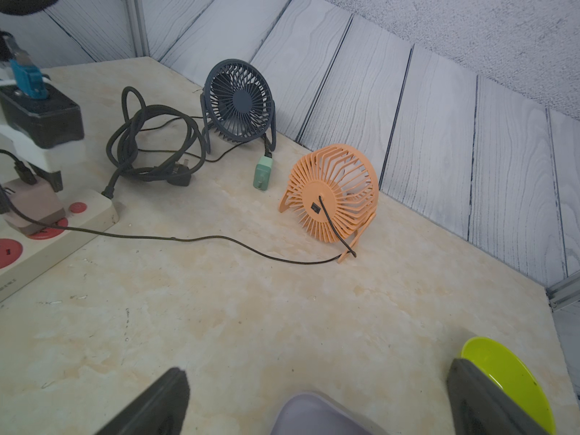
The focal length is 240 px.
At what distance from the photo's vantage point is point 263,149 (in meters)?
0.532

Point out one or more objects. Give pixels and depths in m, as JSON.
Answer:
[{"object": "cream power strip", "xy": [87, 222], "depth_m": 0.300}, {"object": "green plug", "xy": [263, 175], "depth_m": 0.429}, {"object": "orange desk fan", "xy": [331, 196], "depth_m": 0.341}, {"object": "dark blue fan", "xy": [239, 100], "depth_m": 0.463}, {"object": "pink plug adapter", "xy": [31, 203], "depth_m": 0.255}]

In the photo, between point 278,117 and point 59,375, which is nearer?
point 59,375

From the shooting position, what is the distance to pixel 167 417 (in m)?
0.078

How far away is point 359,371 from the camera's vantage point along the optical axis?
0.280 metres

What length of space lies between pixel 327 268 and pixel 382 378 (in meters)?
0.150

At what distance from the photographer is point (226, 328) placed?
0.917 feet

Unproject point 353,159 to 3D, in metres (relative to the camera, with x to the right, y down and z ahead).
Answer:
(0.088, -0.072, 0.333)

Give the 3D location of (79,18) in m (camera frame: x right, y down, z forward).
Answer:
(-0.441, -0.390, 0.567)

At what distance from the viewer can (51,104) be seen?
199 mm

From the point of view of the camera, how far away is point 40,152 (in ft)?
0.628

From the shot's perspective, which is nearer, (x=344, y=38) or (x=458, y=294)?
(x=458, y=294)

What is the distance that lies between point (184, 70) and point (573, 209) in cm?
89.2

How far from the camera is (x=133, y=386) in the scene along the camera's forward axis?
22.8 cm

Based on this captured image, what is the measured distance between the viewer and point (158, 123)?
1.647 feet

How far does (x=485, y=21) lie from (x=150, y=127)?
1.918 feet

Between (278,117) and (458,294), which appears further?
(278,117)

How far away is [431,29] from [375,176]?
0.271 m
